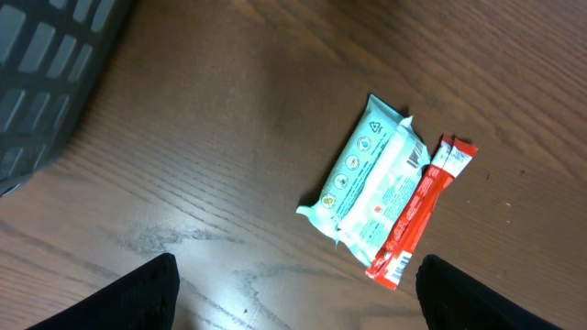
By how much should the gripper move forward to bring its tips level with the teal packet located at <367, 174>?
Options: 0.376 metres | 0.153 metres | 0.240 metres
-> 0.153 metres
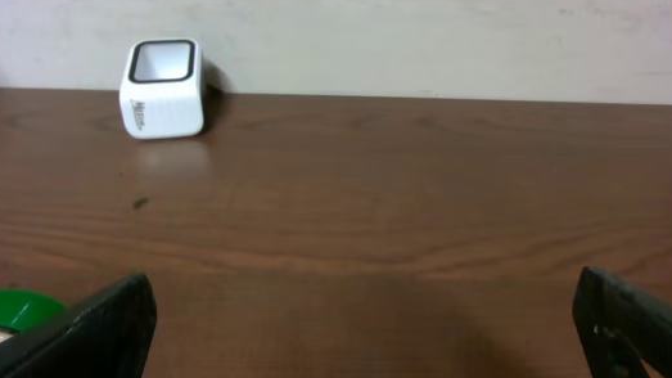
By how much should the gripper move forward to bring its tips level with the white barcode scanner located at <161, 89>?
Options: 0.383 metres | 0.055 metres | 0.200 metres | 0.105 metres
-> 0.383 metres
